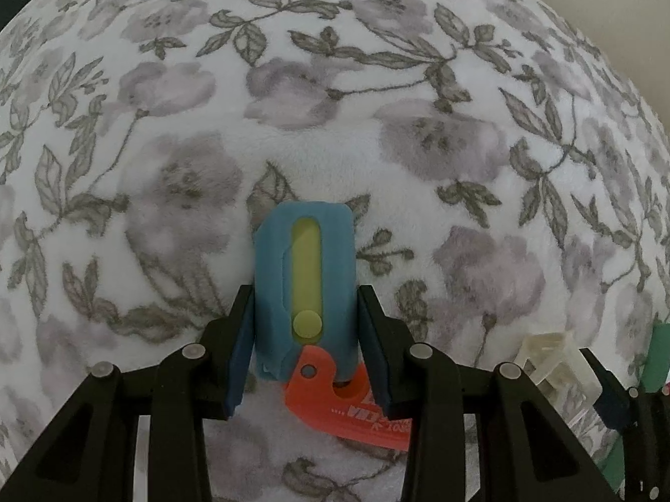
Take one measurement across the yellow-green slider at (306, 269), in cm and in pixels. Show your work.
Physical size: about 4.7 cm
Endpoints: (306, 218), (306, 344)
Apparent size = 344 - 218 = 126 px
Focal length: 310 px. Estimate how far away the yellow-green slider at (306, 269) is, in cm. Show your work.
Distance = focal length * physical size / apparent size = 310 * 4.7 / 126 = 11.6 cm
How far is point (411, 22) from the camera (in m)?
0.172
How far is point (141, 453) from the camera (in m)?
0.097
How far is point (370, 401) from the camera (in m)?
0.092
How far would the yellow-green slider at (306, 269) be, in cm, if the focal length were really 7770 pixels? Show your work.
Distance = focal length * physical size / apparent size = 7770 * 4.7 / 126 = 289.8 cm
